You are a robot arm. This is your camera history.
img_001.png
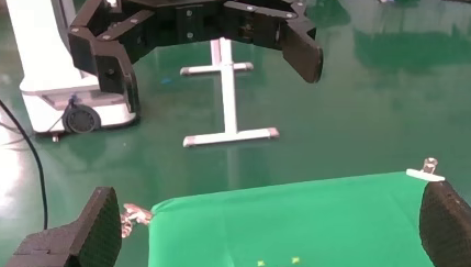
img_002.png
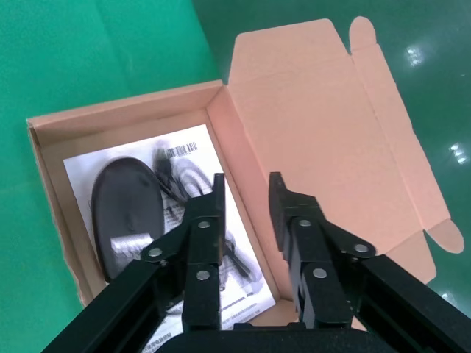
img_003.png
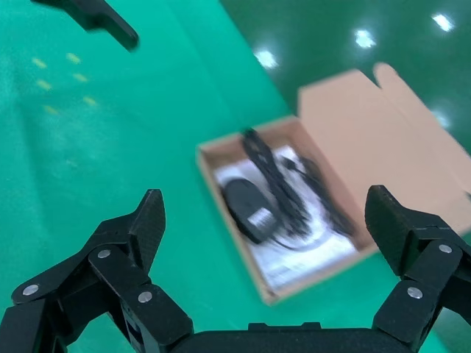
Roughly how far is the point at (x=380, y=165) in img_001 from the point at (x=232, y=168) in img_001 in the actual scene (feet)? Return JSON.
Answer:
{"estimate_ft": 2.1}
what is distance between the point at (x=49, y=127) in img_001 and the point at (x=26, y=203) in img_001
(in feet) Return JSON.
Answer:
{"estimate_ft": 2.0}
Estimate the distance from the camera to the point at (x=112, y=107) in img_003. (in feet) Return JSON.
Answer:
{"estimate_ft": 1.9}
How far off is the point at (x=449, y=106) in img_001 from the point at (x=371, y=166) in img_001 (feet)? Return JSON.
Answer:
{"estimate_ft": 2.5}
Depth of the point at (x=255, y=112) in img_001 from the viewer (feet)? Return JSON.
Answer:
{"estimate_ft": 8.3}
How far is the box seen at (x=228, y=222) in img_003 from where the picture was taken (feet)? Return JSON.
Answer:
{"estimate_ft": 1.6}
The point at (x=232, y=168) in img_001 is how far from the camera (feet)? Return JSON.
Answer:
{"estimate_ft": 6.9}
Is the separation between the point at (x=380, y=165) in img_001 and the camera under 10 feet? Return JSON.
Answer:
{"estimate": true}
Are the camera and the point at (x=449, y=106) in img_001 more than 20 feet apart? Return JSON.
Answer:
{"estimate": false}
